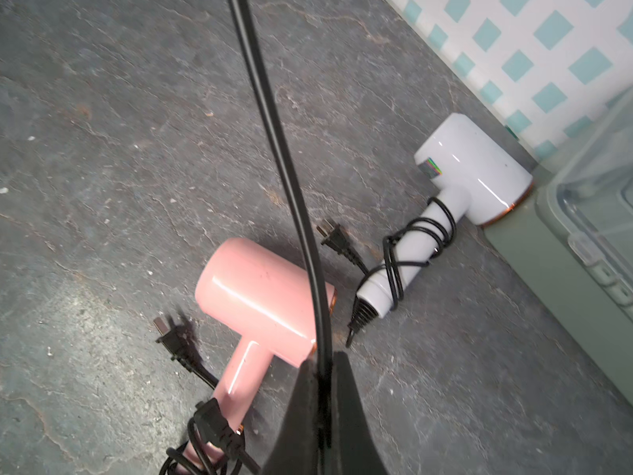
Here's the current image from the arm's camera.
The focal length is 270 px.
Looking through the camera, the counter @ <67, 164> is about 292 mm away.
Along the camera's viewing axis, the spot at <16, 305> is 257 mm out.
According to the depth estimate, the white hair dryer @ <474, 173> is 285 mm from the camera.
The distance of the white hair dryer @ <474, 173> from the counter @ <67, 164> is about 445 mm.
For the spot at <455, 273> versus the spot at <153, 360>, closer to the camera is the spot at <153, 360>.
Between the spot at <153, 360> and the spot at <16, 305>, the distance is 137 mm.
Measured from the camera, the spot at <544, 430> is 298 mm away.
